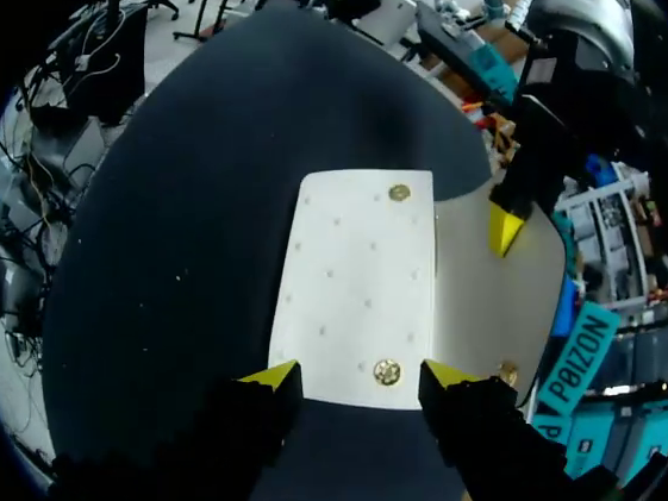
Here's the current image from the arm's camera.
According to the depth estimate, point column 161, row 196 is 20.6 cm from the camera.
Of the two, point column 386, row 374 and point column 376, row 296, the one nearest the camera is point column 386, row 374.
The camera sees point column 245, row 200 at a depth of 24.8 cm.
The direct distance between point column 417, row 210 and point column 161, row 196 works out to 24.6 cm.
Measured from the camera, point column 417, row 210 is 20.8 cm away.
